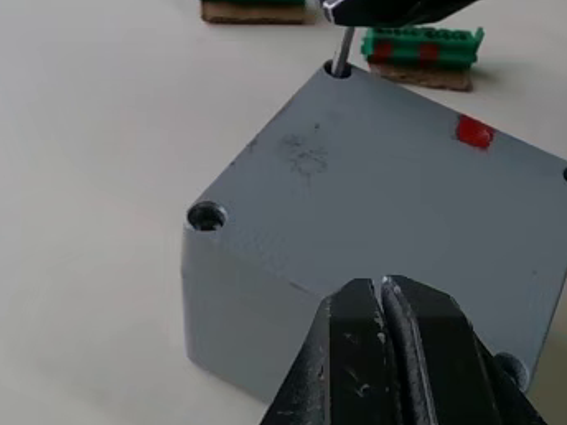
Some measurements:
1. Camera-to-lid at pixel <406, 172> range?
148 mm.
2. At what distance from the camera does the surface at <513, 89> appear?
264 mm.
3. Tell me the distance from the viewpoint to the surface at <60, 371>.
158 mm.
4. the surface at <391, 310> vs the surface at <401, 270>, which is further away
The surface at <401, 270>.
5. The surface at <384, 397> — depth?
64 mm.
